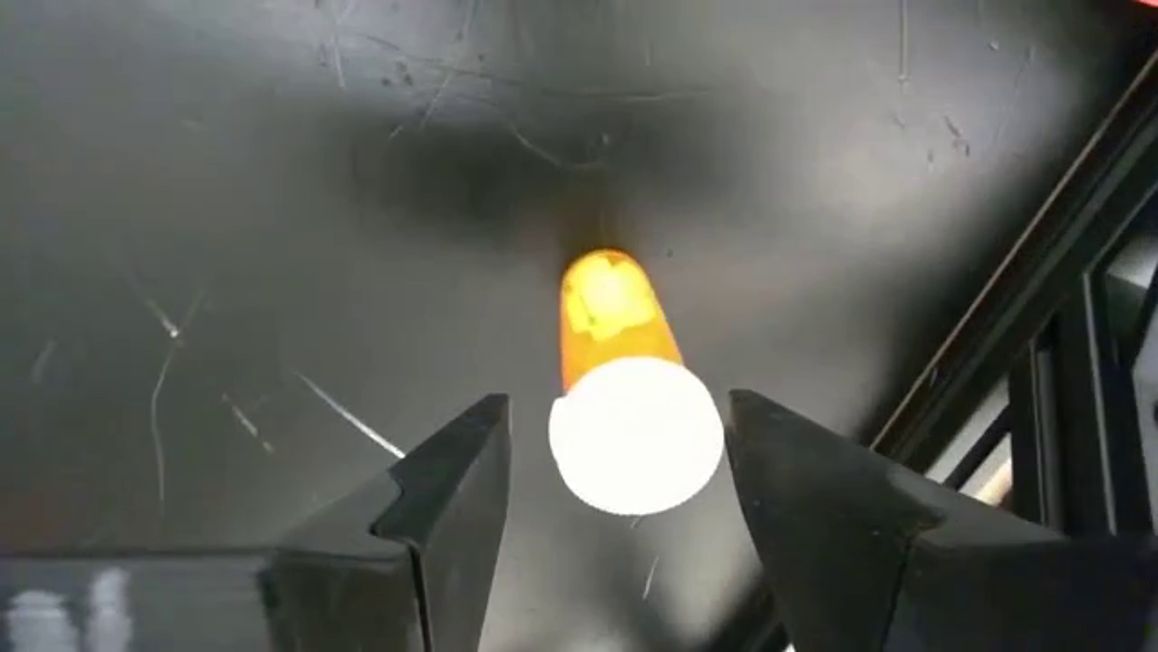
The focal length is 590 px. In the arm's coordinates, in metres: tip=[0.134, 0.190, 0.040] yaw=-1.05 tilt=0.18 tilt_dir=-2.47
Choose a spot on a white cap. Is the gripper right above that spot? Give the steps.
White cap: pixel (634, 435)
Where the gripper would land: (633, 421)
Error right in the image ≈ -0.002 m
Error up in the image ≈ 0.012 m (measured in the arm's xy plane; from this camera angle, the point appears below the landing spot)
Image right, in the arm's axes = (cos(yaw), sin(yaw)) = (cos(-1.05), sin(-1.05)) = (0.498, -0.867)
Image up, in the arm's axes = (-sin(yaw), cos(yaw)) = (0.867, 0.498)
Move = error right × image right + error up × image up = -0.002 × (0.498, -0.867) + 0.012 × (0.867, 0.498) = (0.009, 0.008) m
New position = tip + move = (0.134, 0.190) + (0.009, 0.008) = (0.143, 0.198) m
Distance to move = √(0.009² + 0.008²) = 0.012 m
Lined up (within 0.02 m)? 0.012 < 0.02, so yes
